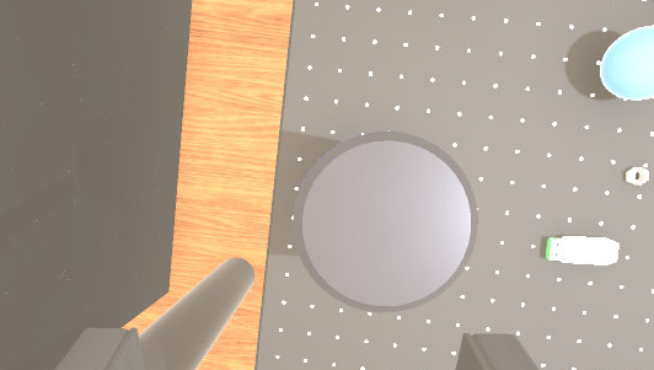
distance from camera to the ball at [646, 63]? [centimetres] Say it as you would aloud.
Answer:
twenty-three centimetres
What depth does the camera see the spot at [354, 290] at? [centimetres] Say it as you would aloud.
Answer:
sixteen centimetres
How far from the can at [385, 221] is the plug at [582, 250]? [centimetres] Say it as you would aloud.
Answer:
seventeen centimetres
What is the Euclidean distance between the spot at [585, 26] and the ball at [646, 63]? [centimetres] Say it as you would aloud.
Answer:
five centimetres
